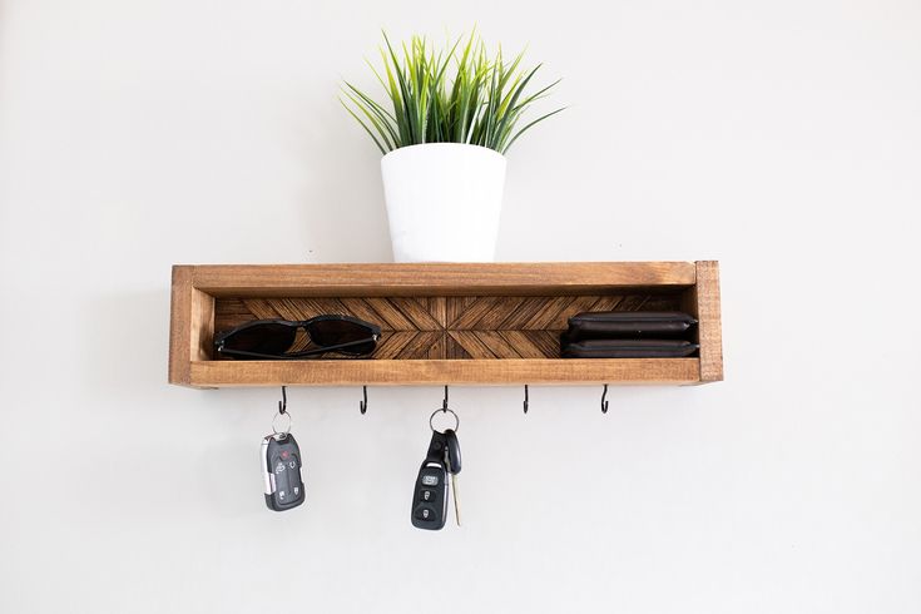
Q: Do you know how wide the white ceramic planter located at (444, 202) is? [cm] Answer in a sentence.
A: For the white ceramic planter located at (444, 202), the width is 10.1 cm.
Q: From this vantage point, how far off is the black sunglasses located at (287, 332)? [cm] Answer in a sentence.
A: The distance between the lens and the black sunglasses located at (287, 332) is 95.9 cm.
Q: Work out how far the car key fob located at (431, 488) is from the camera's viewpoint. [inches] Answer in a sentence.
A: From where the picture was taken, the car key fob located at (431, 488) is about 37.9 in away.
